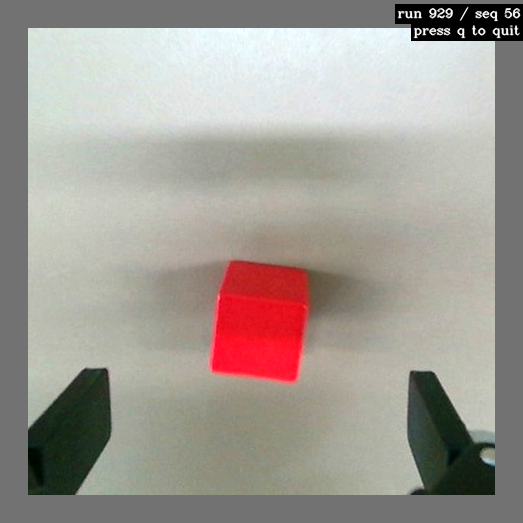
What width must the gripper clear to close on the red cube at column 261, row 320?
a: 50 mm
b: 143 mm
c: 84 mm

a

